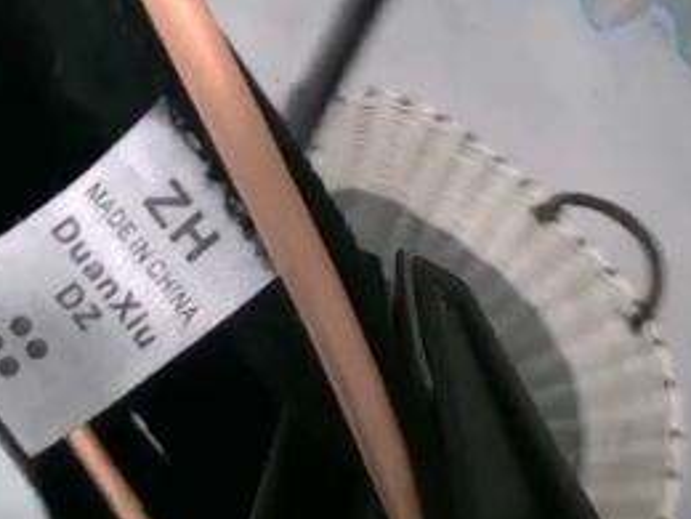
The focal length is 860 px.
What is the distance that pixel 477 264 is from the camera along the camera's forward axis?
92.0cm

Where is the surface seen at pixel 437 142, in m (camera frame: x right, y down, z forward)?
(0.085, -0.108, 0.816)

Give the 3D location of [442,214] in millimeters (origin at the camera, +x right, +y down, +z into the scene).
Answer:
(99, -46, 898)

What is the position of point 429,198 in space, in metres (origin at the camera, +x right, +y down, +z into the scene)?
(0.085, -0.062, 0.890)

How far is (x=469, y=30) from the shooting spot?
1.418 m

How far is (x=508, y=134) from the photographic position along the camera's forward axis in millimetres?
1378

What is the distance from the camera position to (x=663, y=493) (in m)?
0.733

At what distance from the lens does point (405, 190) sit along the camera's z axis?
89.8cm

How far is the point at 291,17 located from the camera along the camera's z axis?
1322mm

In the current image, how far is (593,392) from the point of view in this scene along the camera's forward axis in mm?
851

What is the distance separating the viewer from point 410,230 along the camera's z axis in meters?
0.944

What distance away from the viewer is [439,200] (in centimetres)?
88.0
